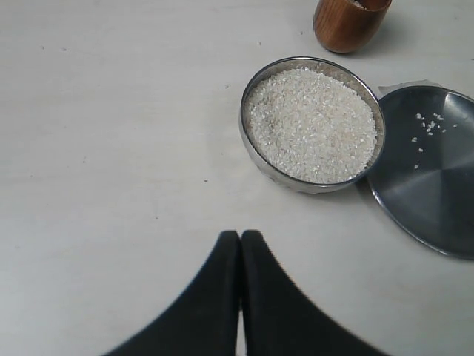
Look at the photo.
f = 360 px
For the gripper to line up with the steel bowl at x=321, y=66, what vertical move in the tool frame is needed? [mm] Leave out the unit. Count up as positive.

32

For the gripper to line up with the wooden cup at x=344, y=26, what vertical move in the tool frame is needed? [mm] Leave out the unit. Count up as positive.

69

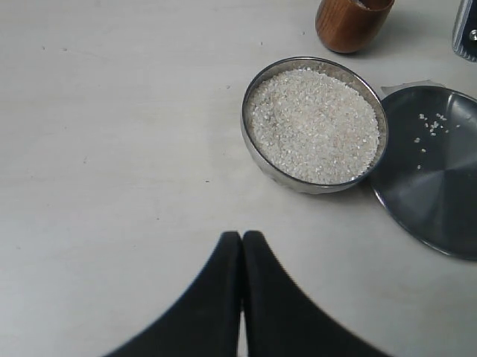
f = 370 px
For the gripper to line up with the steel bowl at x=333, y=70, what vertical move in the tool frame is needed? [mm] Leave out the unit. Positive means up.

29

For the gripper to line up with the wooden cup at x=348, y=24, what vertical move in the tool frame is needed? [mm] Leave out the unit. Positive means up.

72

